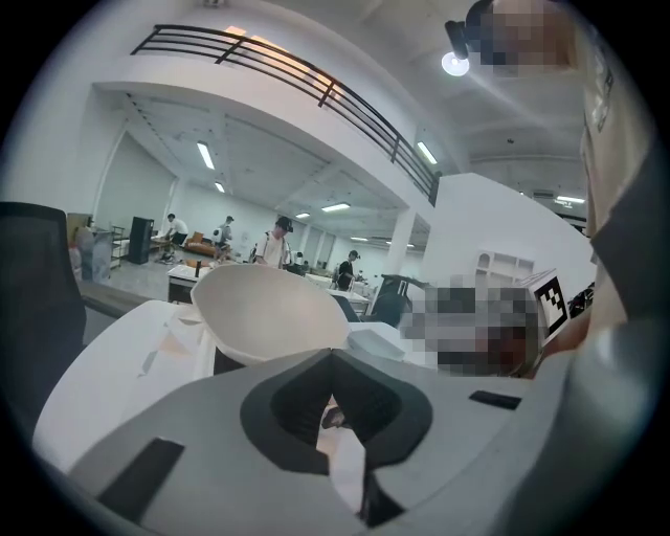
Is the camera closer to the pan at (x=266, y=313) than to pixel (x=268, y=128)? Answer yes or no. Yes.
